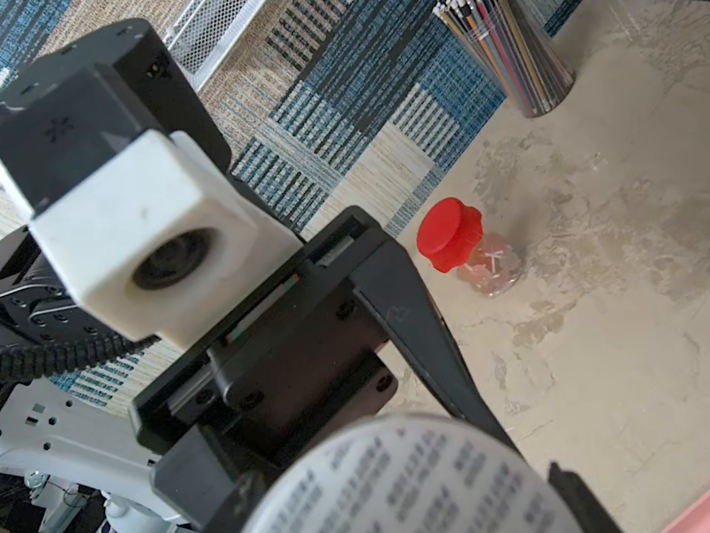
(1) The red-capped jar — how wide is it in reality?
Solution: About 2.3 in
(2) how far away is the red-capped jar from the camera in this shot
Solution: About 18.9 in
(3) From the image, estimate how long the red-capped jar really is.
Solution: About 4.6 in
